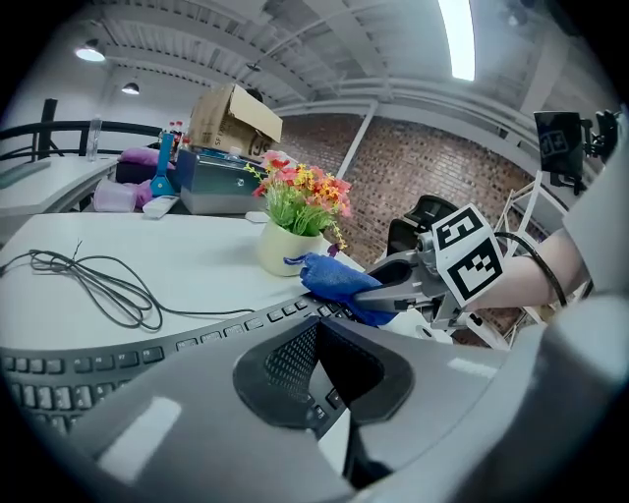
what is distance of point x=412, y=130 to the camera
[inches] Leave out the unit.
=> 58.7
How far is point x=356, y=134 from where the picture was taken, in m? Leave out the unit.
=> 2.004
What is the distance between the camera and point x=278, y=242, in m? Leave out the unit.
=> 0.233
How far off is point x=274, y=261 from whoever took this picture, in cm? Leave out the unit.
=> 24.0
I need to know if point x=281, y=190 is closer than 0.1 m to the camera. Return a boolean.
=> false
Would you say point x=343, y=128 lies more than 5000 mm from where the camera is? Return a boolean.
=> false
